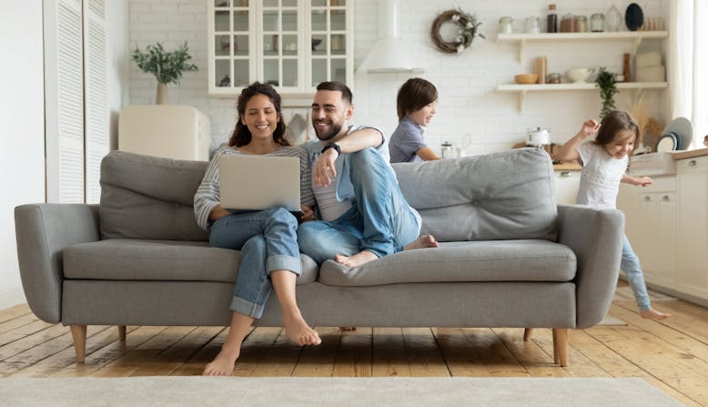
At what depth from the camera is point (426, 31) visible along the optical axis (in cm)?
622

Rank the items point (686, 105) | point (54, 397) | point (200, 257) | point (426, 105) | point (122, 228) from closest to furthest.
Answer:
1. point (54, 397)
2. point (200, 257)
3. point (122, 228)
4. point (426, 105)
5. point (686, 105)

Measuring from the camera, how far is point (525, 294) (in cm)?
250

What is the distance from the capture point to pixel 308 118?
20.3ft

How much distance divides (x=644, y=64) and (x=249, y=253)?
15.1 feet

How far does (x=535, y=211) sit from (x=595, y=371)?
27.4 inches

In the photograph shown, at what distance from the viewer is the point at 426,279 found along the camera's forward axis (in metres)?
2.50

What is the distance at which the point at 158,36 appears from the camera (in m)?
6.26

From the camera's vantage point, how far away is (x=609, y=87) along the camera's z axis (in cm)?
595

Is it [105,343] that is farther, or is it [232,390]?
[105,343]

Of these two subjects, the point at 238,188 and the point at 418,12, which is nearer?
the point at 238,188

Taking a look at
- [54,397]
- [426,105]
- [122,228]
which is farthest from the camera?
[426,105]

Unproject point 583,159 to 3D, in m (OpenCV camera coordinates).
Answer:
(1.08, -0.21, 3.44)

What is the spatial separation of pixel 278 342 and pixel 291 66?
11.3ft

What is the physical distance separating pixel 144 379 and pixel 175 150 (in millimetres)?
3621

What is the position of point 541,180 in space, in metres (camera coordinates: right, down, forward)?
(0.76, -0.09, 2.95)

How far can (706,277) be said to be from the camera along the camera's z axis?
151 inches

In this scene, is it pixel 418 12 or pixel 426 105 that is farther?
pixel 418 12

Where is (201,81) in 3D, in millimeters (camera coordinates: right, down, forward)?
(-1312, -1049, 6281)

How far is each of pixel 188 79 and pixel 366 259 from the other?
13.8 ft

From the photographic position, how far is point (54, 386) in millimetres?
2154

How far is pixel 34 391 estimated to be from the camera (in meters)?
2.08
